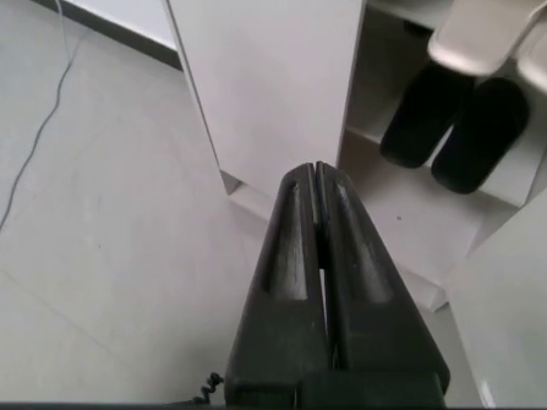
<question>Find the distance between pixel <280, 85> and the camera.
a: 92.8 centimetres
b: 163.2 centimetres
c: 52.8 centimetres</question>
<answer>c</answer>
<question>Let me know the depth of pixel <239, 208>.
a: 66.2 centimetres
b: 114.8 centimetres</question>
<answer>b</answer>
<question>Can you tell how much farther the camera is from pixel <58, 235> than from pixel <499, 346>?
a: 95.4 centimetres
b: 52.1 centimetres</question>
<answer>b</answer>
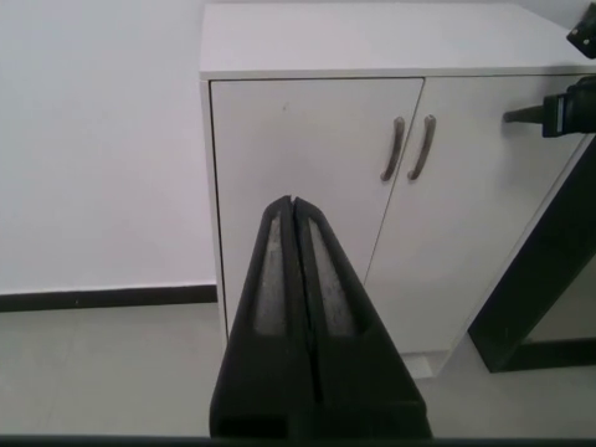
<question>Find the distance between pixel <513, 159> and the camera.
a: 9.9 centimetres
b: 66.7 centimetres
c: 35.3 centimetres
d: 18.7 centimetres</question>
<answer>b</answer>
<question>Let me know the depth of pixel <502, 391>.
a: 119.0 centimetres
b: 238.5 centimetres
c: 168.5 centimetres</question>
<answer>a</answer>
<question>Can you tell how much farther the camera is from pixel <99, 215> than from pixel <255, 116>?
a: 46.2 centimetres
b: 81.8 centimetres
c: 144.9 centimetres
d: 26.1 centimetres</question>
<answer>a</answer>
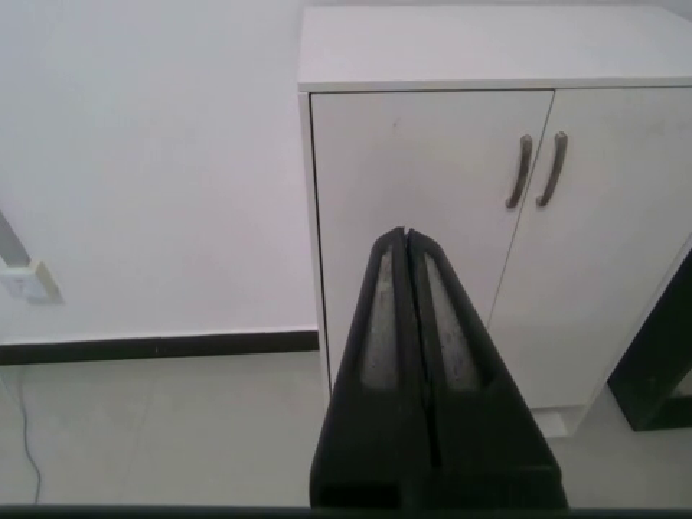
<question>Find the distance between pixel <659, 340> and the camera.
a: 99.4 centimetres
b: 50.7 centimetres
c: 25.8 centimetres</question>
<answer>a</answer>
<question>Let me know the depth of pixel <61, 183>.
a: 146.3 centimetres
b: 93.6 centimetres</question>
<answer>b</answer>
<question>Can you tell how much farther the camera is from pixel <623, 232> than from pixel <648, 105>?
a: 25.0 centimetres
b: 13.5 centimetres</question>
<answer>b</answer>
